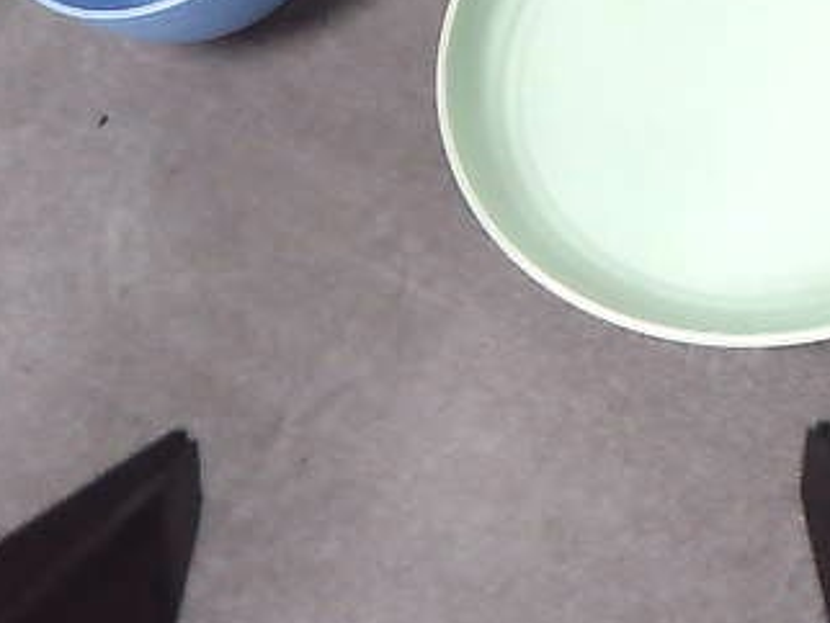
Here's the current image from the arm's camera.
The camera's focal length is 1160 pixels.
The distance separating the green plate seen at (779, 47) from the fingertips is 10.7 inches.
